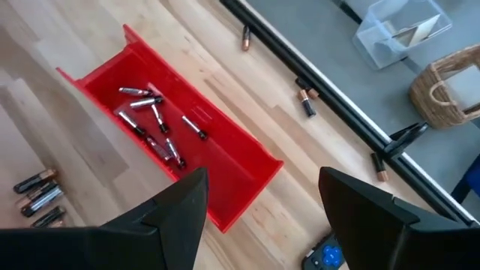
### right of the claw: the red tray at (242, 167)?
nope

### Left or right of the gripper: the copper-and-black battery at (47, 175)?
It's left for the copper-and-black battery at (47, 175).

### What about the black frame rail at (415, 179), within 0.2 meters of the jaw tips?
nope

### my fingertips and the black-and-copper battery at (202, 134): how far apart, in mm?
Around 277 millimeters, I'd say.

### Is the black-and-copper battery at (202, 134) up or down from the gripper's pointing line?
For pointing at the black-and-copper battery at (202, 134), the required vertical shift in gripper coordinates is down.

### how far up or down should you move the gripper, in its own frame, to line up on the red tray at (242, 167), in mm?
The up/down offset of the red tray at (242, 167) from the tool axis, in gripper coordinates, is 122 millimeters down.

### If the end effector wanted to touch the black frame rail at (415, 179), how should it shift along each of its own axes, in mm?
In the end effector's own frame, reaching the black frame rail at (415, 179) takes a move of 269 millimeters right, 152 millimeters down and 251 millimeters forward.

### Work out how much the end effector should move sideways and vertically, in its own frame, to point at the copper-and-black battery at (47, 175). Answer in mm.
It's 283 millimeters left and 113 millimeters down in the gripper's frame.

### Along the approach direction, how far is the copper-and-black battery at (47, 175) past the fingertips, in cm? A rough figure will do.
It's 20 centimeters.

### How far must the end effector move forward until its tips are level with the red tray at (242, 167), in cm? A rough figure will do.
About 24 centimeters, forward only.

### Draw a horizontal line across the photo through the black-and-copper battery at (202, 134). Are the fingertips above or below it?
In the photo, the fingertips are below the black-and-copper battery at (202, 134).

